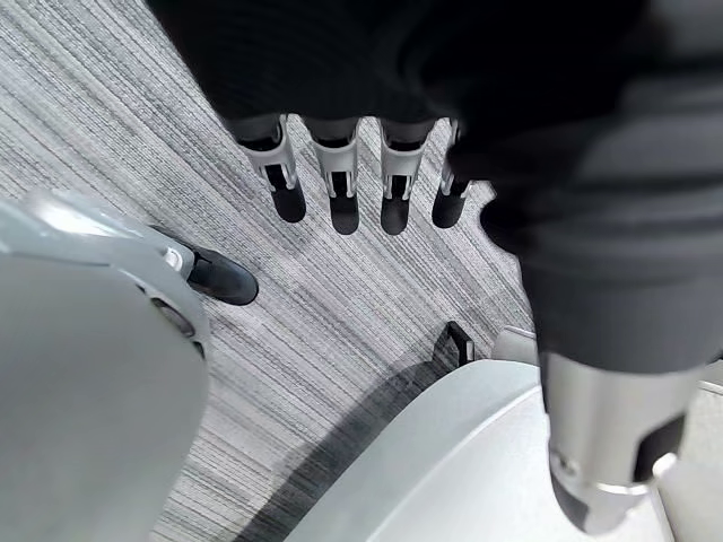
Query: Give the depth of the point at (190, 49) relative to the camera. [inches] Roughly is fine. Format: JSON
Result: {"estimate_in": 3}
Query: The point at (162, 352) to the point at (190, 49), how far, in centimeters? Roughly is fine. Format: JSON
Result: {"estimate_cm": 17}
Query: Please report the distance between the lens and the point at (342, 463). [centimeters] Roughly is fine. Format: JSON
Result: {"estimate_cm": 66}
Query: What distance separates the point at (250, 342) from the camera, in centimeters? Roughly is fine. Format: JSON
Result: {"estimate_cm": 58}
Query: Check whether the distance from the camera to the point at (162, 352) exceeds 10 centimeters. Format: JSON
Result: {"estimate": true}
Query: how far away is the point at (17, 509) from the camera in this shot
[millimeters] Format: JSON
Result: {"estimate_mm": 116}
